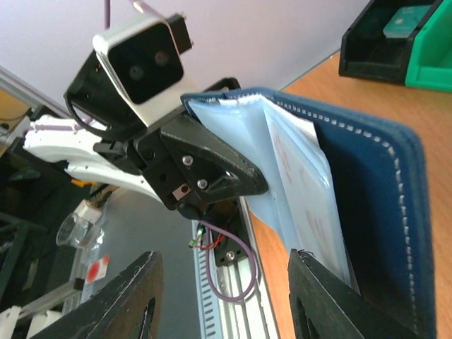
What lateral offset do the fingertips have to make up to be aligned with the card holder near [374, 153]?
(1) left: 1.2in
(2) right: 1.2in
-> 2
